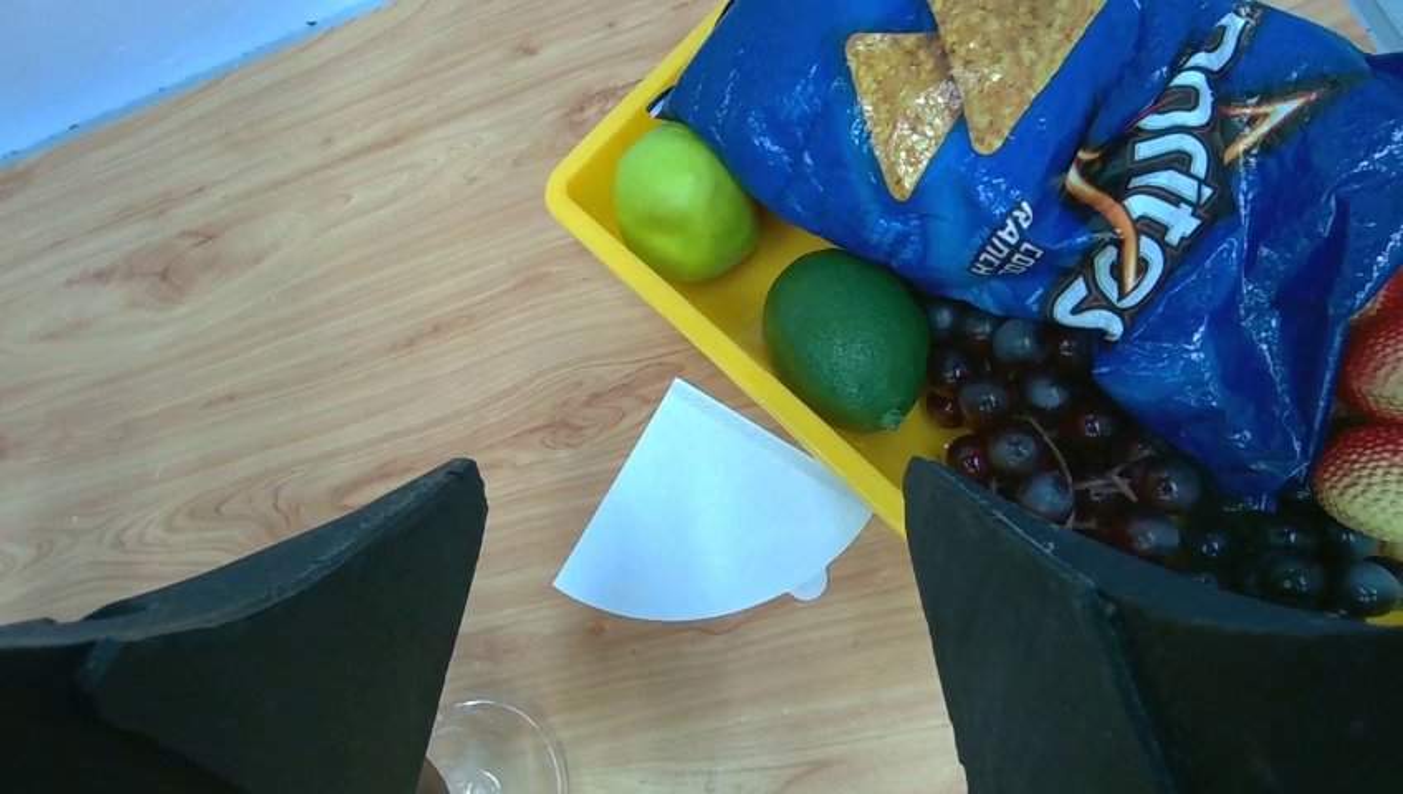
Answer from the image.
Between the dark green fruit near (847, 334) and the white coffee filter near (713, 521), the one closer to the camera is the dark green fruit.
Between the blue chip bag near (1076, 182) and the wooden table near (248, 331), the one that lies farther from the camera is the wooden table.
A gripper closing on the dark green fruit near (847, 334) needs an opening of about 0.074 m.
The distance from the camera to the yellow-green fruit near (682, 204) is 0.307 m.
